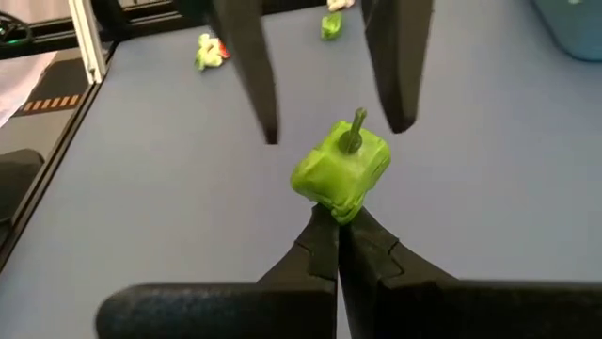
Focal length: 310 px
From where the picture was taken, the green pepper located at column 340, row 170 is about 9.6cm away.
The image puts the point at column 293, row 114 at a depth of 34.0cm.
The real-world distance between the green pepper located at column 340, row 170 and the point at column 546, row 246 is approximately 21.8cm.
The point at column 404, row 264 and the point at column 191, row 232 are 25.0cm apart.
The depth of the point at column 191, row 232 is 27.9cm.
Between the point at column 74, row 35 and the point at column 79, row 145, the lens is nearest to the point at column 79, row 145.
